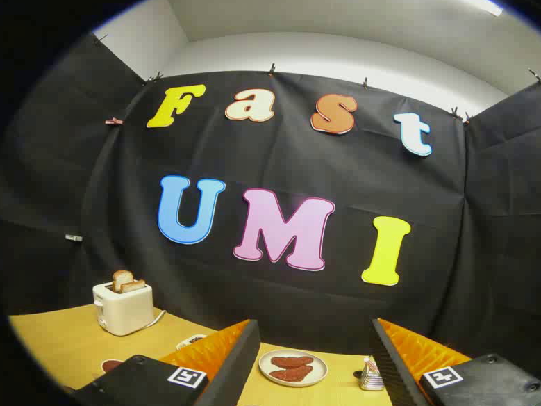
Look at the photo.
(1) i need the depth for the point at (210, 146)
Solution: around 987 millimeters
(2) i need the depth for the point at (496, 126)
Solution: around 573 millimeters
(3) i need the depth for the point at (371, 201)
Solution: around 800 millimeters
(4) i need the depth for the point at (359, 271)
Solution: around 746 millimeters
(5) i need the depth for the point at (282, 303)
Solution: around 771 millimeters
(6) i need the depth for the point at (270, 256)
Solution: around 821 millimeters
